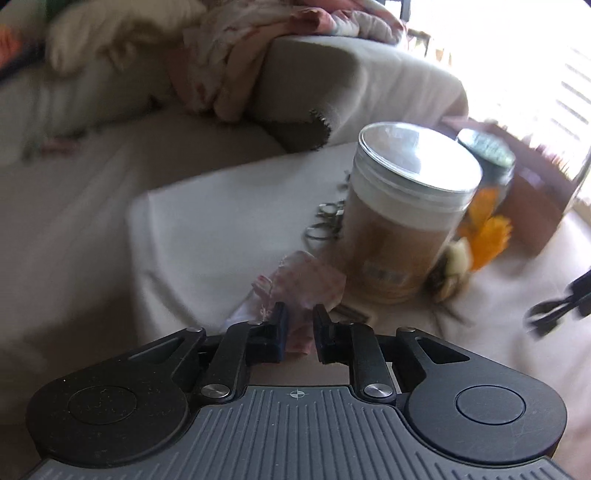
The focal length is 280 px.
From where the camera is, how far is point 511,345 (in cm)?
16.0

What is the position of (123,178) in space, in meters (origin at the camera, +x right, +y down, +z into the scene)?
(-0.291, -0.113, 0.388)

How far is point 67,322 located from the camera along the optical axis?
0.824 feet

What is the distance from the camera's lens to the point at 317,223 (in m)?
0.24

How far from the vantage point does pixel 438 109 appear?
370 millimetres

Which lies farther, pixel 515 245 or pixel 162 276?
pixel 515 245

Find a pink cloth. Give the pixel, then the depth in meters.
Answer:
[306,277], 0.154 meters

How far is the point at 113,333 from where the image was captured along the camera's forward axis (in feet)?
0.98

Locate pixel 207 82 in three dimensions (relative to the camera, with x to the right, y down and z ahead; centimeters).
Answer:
(-19.1, -34.6, 49.5)

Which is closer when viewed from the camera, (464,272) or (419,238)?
(419,238)

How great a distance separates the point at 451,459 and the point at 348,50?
1.221 ft

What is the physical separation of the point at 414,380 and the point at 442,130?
33.6cm

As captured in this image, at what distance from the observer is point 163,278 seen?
0.621 ft

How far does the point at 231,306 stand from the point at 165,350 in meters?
0.10

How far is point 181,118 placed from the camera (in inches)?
22.10

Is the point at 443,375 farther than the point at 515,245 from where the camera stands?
No

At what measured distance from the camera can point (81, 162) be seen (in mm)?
428

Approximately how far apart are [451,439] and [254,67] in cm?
56.4
